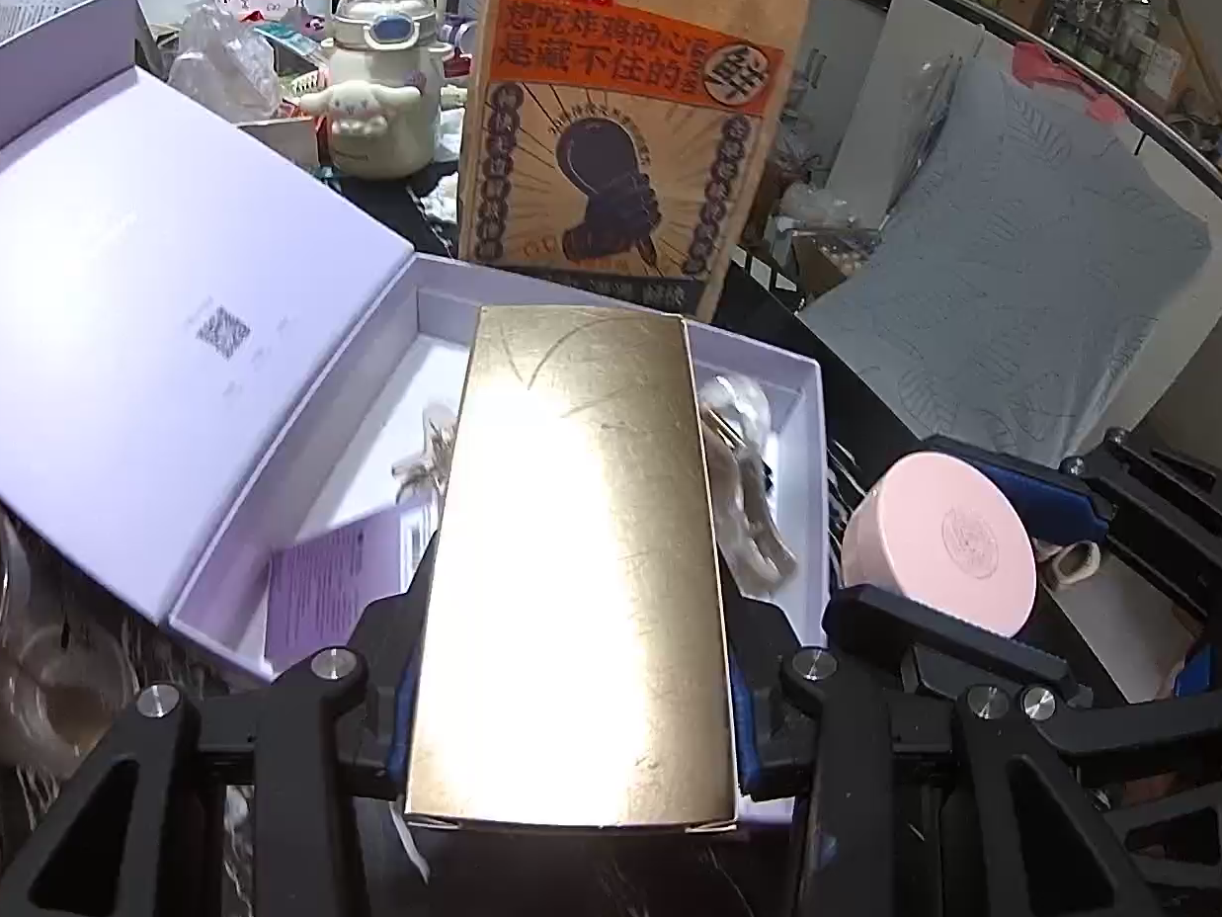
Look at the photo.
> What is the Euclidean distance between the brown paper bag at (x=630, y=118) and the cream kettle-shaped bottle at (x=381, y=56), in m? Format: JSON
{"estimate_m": 0.226}
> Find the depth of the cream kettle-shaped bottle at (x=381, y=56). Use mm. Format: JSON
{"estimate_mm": 376}
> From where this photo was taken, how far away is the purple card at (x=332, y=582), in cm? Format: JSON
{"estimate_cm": 20.2}
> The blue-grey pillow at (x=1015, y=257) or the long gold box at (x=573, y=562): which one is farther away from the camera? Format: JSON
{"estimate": "blue-grey pillow"}
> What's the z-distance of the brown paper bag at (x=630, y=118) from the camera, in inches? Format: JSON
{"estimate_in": 10.5}
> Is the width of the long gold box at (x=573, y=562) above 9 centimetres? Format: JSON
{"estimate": false}
